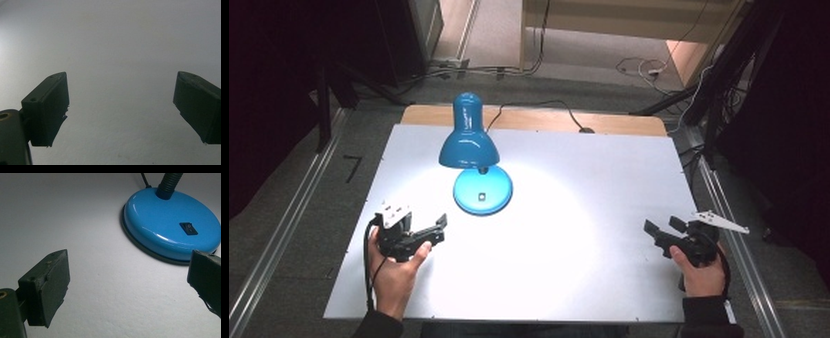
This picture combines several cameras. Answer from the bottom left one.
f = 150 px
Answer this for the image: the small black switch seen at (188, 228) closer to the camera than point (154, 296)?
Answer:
no
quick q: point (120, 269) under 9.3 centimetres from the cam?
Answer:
no
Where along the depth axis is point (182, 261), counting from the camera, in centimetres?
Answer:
Depth: 17.7 centimetres.
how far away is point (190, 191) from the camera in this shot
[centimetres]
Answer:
I'd estimate 30.6 centimetres.
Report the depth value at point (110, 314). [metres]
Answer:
It's 0.135 metres away.
